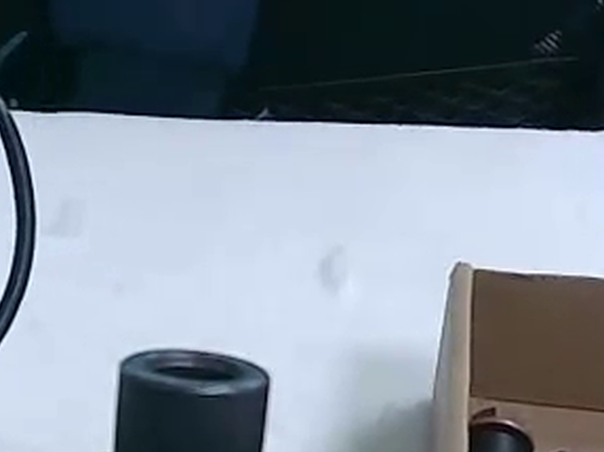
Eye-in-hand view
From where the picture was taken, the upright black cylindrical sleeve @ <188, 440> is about 11.6cm away.
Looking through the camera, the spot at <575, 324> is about 27.4cm away.
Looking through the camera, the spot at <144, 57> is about 48.6cm away.
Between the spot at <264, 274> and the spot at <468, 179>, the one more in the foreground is the spot at <264, 274>.
